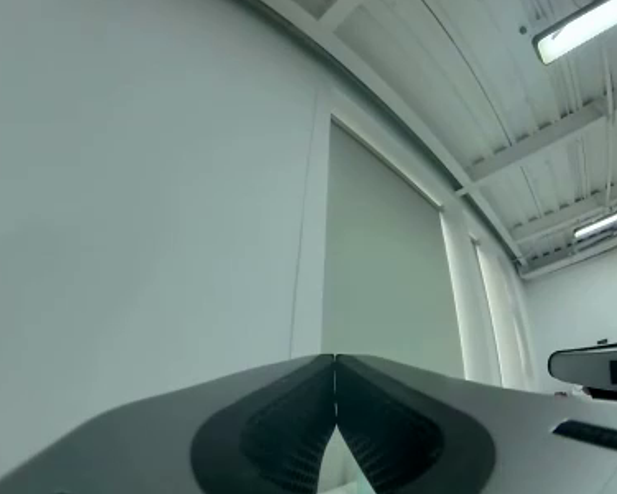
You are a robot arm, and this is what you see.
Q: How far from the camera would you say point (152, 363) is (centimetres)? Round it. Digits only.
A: 40
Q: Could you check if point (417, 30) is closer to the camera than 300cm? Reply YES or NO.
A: YES
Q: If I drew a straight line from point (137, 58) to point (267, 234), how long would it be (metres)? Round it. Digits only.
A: 0.65
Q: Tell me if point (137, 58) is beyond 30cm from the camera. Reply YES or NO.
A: YES
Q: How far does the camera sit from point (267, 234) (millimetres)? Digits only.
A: 661
